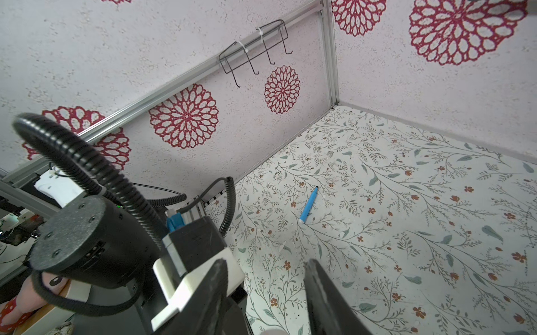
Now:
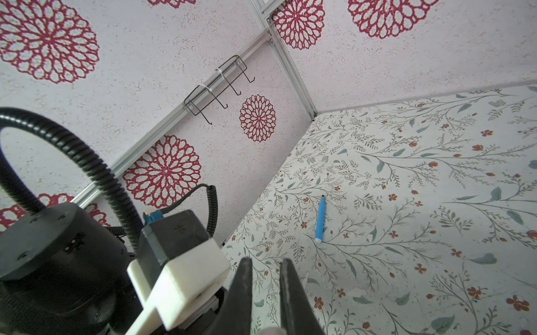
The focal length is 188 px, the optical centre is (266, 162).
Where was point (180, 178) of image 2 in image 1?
[198, 127]
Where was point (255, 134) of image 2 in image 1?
[274, 105]
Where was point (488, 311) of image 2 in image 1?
[398, 310]
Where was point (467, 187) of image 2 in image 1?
[430, 226]
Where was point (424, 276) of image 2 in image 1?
[369, 275]
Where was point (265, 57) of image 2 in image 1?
[309, 28]
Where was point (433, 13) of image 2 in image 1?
[484, 60]
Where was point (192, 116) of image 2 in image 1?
[223, 72]
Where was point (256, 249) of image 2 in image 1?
[248, 209]
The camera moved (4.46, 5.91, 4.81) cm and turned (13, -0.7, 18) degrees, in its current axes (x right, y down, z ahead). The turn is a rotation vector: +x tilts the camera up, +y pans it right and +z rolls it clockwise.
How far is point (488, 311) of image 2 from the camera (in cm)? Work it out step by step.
Same point in image 1: (398, 310)
Lens distortion: small, but non-square pixels can throw off triangulation
Estimated depth ≈ 23.5 cm
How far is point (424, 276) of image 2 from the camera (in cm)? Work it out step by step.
Same point in image 1: (369, 275)
Lens distortion: small, but non-square pixels can throw off triangulation
Estimated depth ≈ 28.9 cm
